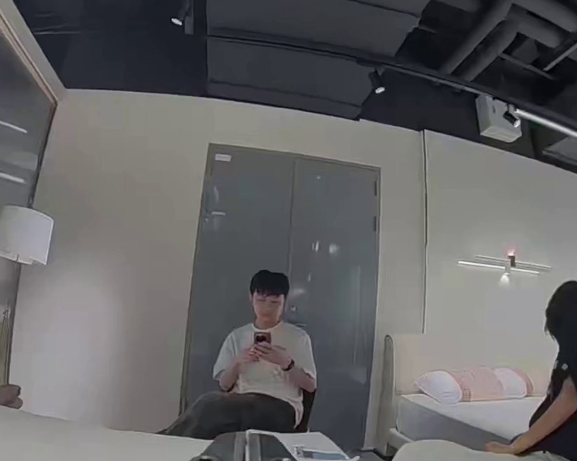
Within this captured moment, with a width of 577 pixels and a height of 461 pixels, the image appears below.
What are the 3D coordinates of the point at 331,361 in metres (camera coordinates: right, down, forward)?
(0.338, 0.989, 2.940)

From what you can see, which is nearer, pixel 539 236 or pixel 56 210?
pixel 56 210

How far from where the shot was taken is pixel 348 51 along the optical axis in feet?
8.453

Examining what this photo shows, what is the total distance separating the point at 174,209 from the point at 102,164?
71.6 centimetres

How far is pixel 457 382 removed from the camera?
248.8 cm

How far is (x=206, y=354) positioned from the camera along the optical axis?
2.774 m

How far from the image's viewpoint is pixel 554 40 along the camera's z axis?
2.958 m

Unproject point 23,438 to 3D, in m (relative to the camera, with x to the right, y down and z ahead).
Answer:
(-0.757, 0.591, 0.876)

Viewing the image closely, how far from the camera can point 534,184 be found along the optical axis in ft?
12.031

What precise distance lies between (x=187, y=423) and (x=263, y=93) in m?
2.604

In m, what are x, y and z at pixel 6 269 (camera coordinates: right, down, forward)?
(-2.018, 0.247, 2.401)

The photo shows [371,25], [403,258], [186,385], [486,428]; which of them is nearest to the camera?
[486,428]

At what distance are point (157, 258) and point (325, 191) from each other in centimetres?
142.5

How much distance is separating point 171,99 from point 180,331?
1903 mm

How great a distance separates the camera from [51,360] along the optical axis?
2.510 m

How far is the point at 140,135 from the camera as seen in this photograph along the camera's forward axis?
10.080ft

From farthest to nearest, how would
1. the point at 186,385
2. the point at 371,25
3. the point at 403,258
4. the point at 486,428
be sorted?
the point at 403,258
the point at 186,385
the point at 371,25
the point at 486,428

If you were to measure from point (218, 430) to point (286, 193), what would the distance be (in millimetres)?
2078

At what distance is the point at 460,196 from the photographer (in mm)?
3452

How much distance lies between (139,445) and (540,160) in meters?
4.500

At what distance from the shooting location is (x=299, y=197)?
10.469ft

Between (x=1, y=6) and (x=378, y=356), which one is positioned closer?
(x=1, y=6)

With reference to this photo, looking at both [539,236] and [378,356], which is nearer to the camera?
[378,356]
